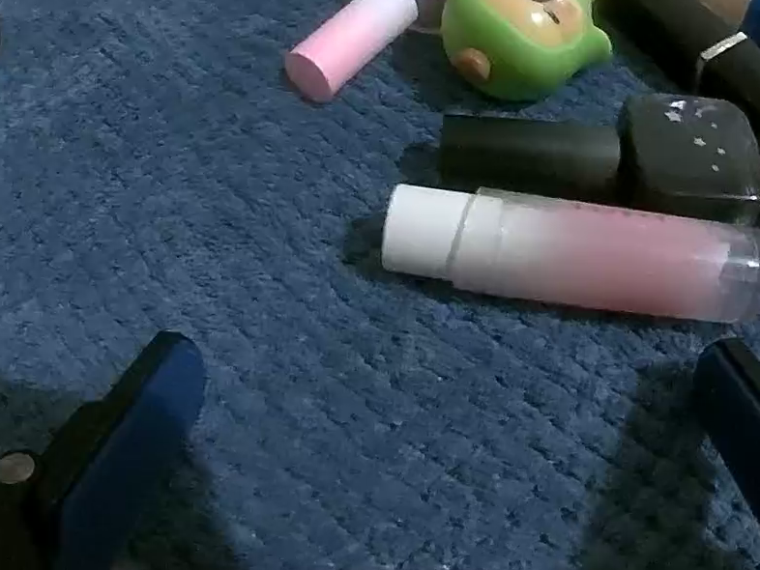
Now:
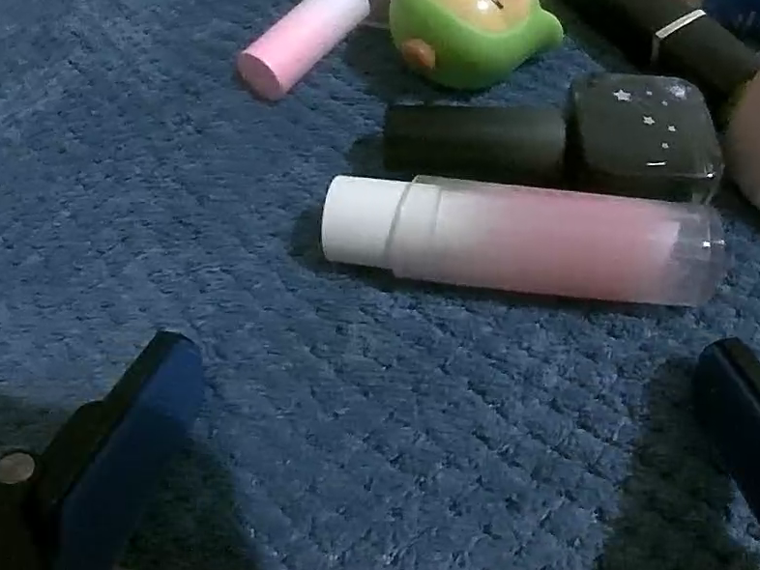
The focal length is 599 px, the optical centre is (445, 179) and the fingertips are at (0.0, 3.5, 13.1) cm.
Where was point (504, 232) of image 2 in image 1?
[565, 248]
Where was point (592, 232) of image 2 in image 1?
[648, 250]
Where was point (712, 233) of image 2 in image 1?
[759, 254]
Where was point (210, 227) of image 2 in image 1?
[261, 232]
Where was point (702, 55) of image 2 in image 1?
[744, 78]
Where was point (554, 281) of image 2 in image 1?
[611, 297]
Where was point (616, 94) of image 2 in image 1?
[667, 114]
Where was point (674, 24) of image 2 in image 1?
[718, 46]
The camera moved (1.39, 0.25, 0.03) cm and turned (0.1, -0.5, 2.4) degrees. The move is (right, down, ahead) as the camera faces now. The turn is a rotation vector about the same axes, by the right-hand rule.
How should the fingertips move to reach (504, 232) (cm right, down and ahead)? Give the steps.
In image 1: (565, 248)
Lens distortion: small
With the camera's turn undone = (565, 248) rotated by (-0.1, 0.5, -2.4) degrees = (573, 244)
Disparity in x = 573 - 504 = 69 px
Pixels from centre = 573 - 445 = 128 px
Depth = (focal length * move right - pixels from centre * move ahead) / disparity = (599 * 1.39 - 128 * 0.03) / 69 = (832.61 - 3.84) / 69 = 828.77 / 69 = 12.0 cm
Right of the camera = (x - centre x) * depth / focal length = (504 - 445) * 12.0 / 599 = 1.2 cm
Down from the camera = (y - centre y) * depth / focal length = (232 - 179) * 12.0 / 599 = 1.1 cm
Offset = (right, down, depth) - fingertips = (1.2, 1.1, 12.0) - (0.0, 3.5, 13.1) = (1.2, -2.4, -1.1) cm
Is that point where the fingertips would close? no
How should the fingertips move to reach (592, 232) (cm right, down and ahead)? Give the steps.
In image 1: (648, 250)
Lens distortion: too large to triangulate
Depth by eye ~ 11.3 cm
Right of the camera = (x - centre x) * depth / focal length = (592 - 445) * 11.3 / 599 = 2.8 cm
Down from the camera = (y - centre y) * depth / focal length = (232 - 179) * 11.3 / 599 = 1.0 cm
Offset = (right, down, depth) - fingertips = (2.8, 1.0, 11.3) - (0.0, 3.5, 13.1) = (2.8, -2.5, -1.8) cm
Is that point where the fingertips would close? no
